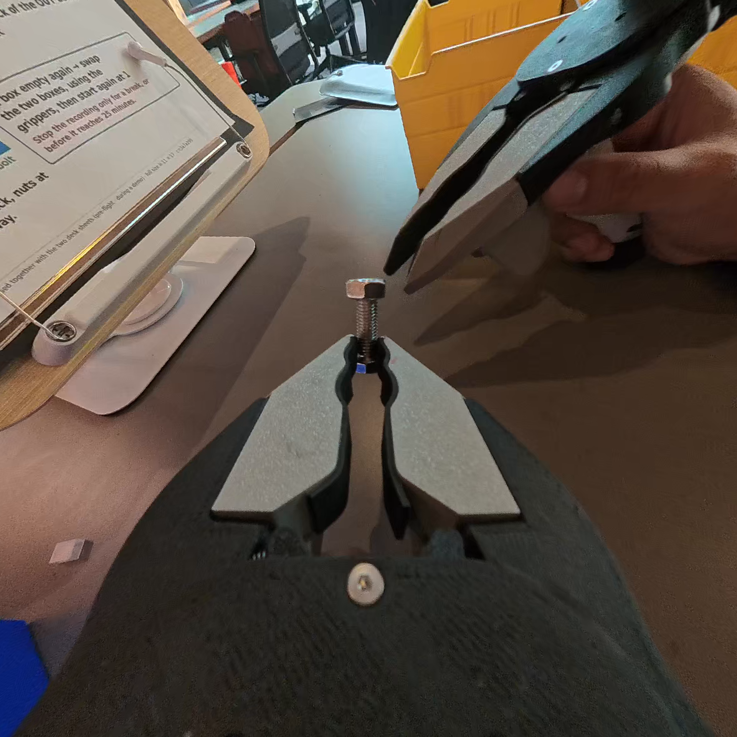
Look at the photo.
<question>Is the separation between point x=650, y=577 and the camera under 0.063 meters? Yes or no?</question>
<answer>no</answer>
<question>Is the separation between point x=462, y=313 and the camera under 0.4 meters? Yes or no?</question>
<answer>yes</answer>
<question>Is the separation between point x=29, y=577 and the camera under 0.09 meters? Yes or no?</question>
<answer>no</answer>
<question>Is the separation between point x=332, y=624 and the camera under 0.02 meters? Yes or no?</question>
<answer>no</answer>
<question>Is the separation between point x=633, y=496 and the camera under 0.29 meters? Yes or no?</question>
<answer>yes</answer>
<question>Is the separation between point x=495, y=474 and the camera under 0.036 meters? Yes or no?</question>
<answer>no</answer>
